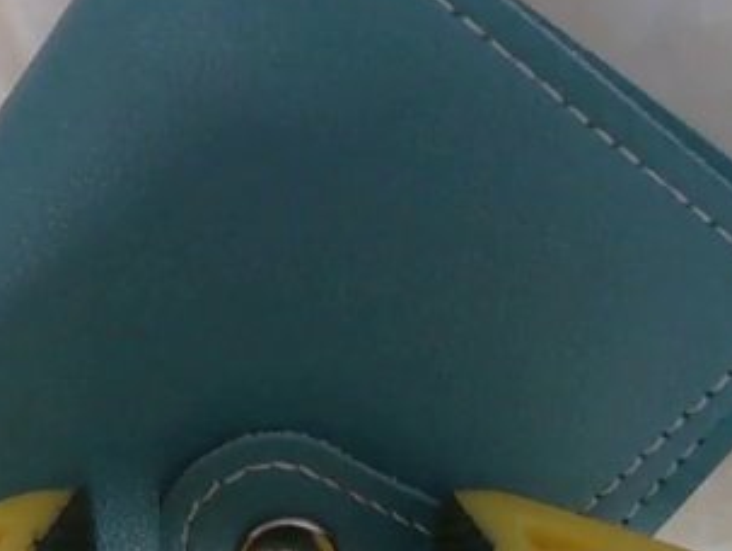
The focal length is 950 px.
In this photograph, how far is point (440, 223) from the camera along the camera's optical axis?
8.4 cm

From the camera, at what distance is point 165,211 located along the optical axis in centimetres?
8.2

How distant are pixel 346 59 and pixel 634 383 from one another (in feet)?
0.132

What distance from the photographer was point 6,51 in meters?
0.093

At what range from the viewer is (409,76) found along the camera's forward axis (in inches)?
3.14

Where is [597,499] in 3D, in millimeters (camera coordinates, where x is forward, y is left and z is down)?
(96, -22, 21)

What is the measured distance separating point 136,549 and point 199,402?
0.018 meters

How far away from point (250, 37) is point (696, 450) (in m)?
0.057

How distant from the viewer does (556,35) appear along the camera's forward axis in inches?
3.26

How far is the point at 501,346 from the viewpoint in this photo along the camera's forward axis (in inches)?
3.51

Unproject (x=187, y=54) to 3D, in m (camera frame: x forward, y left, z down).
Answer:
(0.078, 0.015, -0.019)

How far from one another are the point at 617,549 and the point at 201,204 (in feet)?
0.145

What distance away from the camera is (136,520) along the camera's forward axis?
9.3cm

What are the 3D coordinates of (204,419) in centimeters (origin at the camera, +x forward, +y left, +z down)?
(8.9, 1.5, 1.3)

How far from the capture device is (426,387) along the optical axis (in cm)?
9.0

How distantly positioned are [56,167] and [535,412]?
0.049 m

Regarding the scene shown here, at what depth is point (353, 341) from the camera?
88 mm
